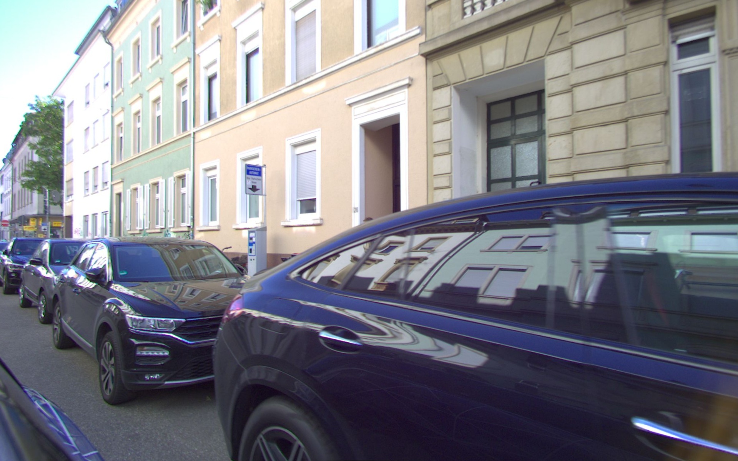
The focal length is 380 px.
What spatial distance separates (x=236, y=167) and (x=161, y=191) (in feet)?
18.8

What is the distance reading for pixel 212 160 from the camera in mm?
12374

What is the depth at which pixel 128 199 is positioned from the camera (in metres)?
17.7

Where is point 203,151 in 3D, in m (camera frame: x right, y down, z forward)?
(-5.33, -2.52, 12.79)

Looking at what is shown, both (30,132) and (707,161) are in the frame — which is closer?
(707,161)

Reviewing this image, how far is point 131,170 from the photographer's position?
58.2ft

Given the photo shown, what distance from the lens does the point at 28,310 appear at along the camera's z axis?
833cm

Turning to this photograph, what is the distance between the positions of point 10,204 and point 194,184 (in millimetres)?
56690

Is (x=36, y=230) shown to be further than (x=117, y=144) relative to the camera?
Yes

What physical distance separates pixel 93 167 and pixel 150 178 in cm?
906

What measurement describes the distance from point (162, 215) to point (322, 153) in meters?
9.37

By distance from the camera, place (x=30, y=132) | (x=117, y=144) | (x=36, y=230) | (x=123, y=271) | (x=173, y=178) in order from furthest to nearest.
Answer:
(x=36, y=230) → (x=30, y=132) → (x=117, y=144) → (x=173, y=178) → (x=123, y=271)

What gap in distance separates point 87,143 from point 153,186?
37.7 ft

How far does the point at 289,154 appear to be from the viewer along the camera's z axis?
9659mm

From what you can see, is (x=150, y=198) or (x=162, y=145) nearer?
(x=162, y=145)

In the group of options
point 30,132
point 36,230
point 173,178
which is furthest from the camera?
point 36,230

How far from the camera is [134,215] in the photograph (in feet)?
58.4

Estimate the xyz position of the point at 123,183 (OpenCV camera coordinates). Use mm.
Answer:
(-11578, -2153, 18528)

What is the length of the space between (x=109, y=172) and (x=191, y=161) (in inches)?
400

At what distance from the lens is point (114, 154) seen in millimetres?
19599

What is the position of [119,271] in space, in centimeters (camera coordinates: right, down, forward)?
(-256, 43, 401)

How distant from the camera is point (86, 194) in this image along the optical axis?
2399 centimetres

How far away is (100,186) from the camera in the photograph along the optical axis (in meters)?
21.3
